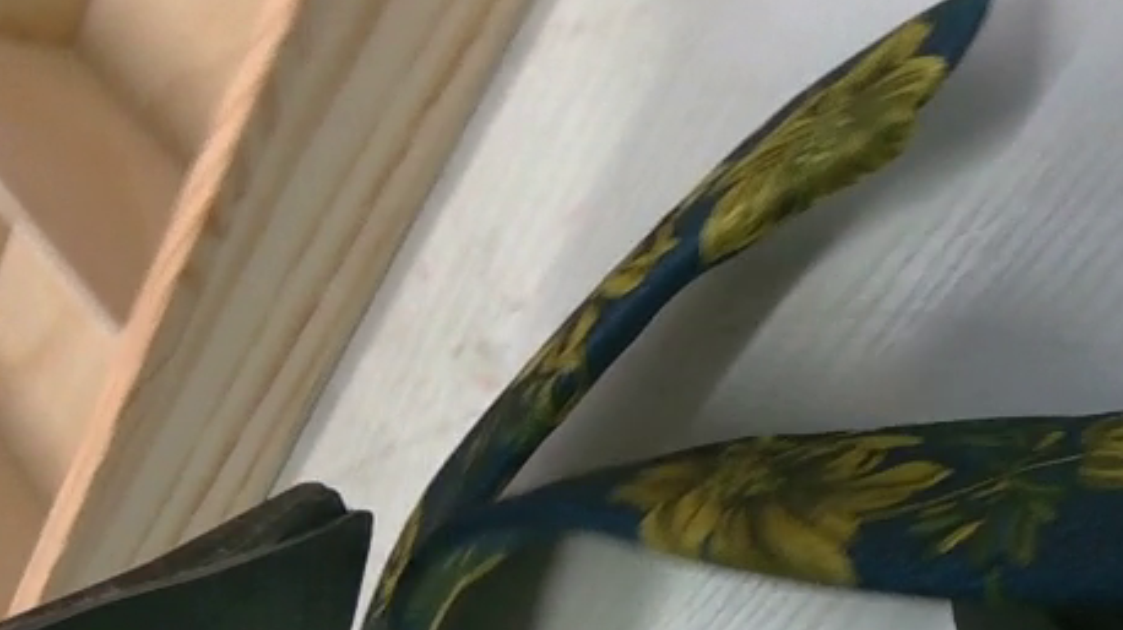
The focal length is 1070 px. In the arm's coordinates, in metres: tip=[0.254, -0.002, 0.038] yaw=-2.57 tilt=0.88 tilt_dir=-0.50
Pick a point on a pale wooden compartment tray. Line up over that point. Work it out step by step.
Pale wooden compartment tray: at (77, 35)
Where the gripper would land: (650, 506)
Gap right in the picture ≈ -0.181 m
Gap up in the picture ≈ 0.086 m
Picture right, in the arm's axes = (cos(yaw), sin(yaw)) = (cos(-2.57), sin(-2.57)) = (-0.841, -0.541)
Picture up, in the arm's axes = (-sin(yaw), cos(yaw)) = (0.541, -0.841)
Move = gap right · picture right + gap up · picture up = -0.181 · (-0.841, -0.541) + 0.086 · (0.541, -0.841) = (0.199, 0.026) m
Goal = tip + move = (0.254, -0.002) + (0.199, 0.026) = (0.453, 0.024) m
Length of the move = √(0.199² + 0.026²) = 0.201 m
Already lined up (within 0.02 m)? 0.201 ≥ 0.02, so no
